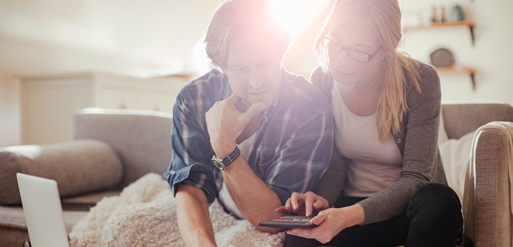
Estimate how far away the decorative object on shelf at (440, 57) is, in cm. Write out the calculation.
Edge pixels: (429, 57), (454, 58)
Physical size ≈ 21.7 cm
Apparent size = √((454 − 429)² + (58 − 57)²) = 25 px
Focal length ≈ 460 px
Distance from the camera = focal length × physical size ÷ apparent size = 460 × 21.7 ÷ 25 = 399.3 cm
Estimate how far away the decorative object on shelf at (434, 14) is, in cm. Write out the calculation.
Edge pixels: (433, 5), (435, 22)
Physical size ≈ 14.1 cm
Apparent size = √((435 − 433)² + (22 − 5)²) = 17 px
Distance from the camera = focal length × physical size ÷ apparent size = 460 × 14.1 ÷ 17 = 381.5 cm
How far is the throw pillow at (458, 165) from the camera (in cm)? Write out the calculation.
Edge pixels: (473, 131), (460, 200)
Physical size ≈ 23.7 cm
Apparent size = √((473 − 460)² + (200 − 131)²) = 70 px
Distance from the camera = focal length × physical size ÷ apparent size = 460 × 23.7 ÷ 70 = 155.7 cm
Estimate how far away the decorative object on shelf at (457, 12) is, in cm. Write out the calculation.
Edge pixels: (457, 4), (457, 21)
Physical size ≈ 14.0 cm
Apparent size = 21 − 4 = 17 px
Distance from the camera = focal length × physical size ÷ apparent size = 460 × 14.0 ÷ 17 = 378.8 cm
